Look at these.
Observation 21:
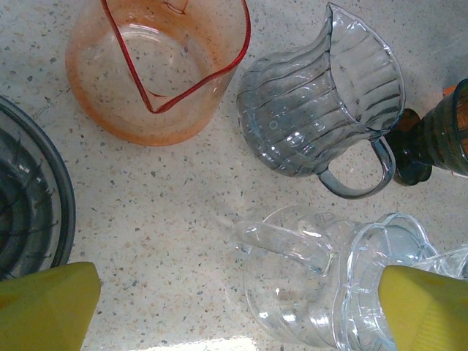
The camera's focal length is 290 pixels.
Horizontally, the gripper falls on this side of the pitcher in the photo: left
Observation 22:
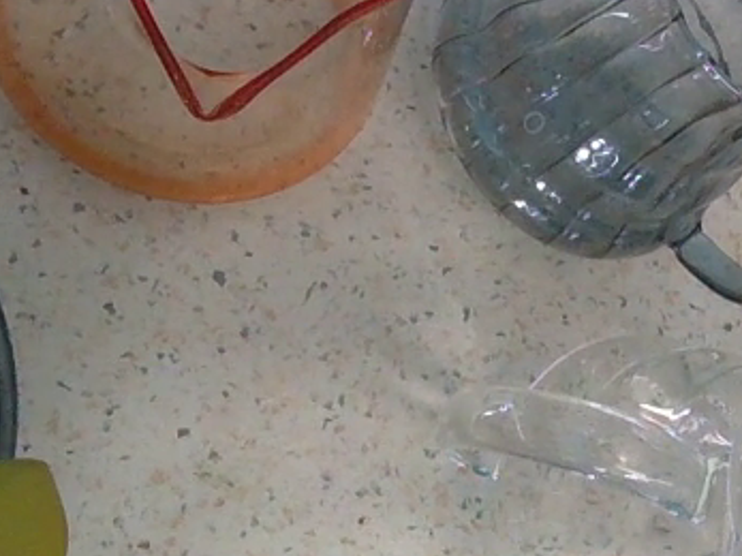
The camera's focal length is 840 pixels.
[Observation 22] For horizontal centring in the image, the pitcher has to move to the left.
